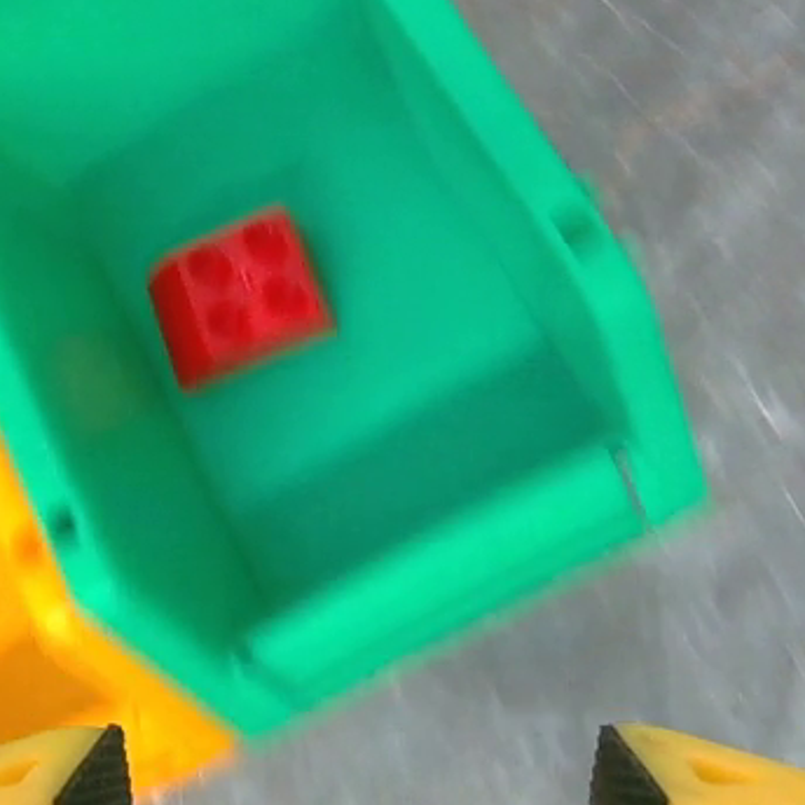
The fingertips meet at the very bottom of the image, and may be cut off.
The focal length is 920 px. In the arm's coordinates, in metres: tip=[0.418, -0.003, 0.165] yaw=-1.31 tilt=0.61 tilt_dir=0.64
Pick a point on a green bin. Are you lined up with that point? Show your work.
Green bin: pixel (417, 548)
Going straight down, the gripper lands at: (507, 619)
Error right in the picture ≈ -0.014 m
Error up in the picture ≈ 0.019 m
Picture right, in the arm's axes = (cos(yaw), sin(yaw)) = (cos(-1.31), sin(-1.31)) = (0.258, -0.966)
Picture up, in the arm's axes = (-sin(yaw), cos(yaw)) = (0.966, 0.258)
Move = error right × picture right + error up × picture up = -0.014 × (0.258, -0.966) + 0.019 × (0.966, 0.258) = (0.015, 0.018) m
New position = tip + move = (0.418, -0.003) + (0.015, 0.018) = (0.433, 0.015) m
Distance to move = √(0.015² + 0.018²) = 0.023 m
Lined up (within 0.02 m)? 0.023 ≥ 0.02, so no
